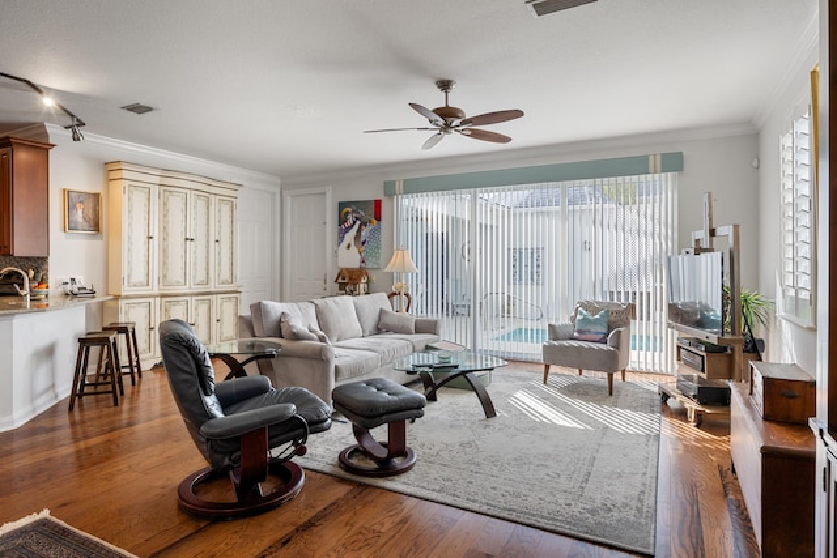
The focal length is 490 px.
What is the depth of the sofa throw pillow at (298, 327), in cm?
404.7
